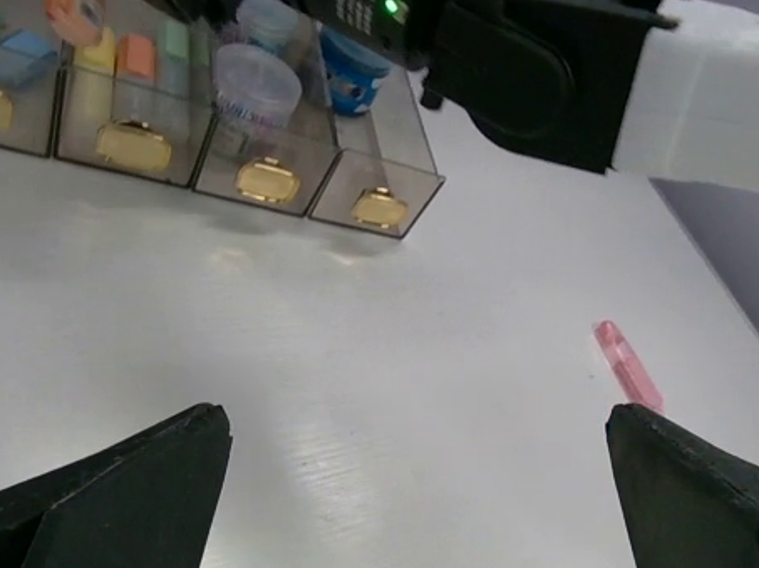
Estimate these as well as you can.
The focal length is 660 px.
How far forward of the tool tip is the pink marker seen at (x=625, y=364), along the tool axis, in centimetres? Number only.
24.6
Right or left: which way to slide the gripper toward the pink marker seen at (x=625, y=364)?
right
